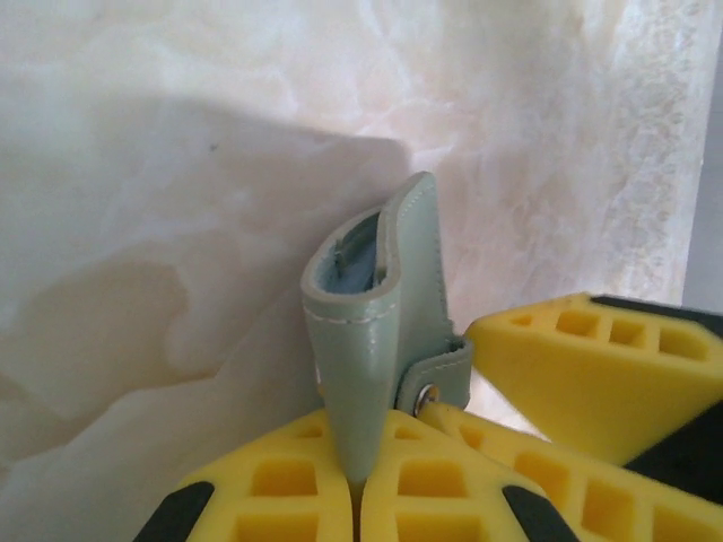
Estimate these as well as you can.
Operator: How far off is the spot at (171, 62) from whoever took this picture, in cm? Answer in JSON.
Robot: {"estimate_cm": 7.4}
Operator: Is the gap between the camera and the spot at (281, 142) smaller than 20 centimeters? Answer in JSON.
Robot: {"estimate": true}
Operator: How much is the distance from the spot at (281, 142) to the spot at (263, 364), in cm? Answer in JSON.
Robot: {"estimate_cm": 4.7}
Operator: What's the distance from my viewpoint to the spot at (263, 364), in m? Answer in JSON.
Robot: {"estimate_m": 0.097}
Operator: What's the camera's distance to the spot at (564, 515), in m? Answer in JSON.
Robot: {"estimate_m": 0.079}
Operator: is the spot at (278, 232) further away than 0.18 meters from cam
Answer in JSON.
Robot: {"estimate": false}
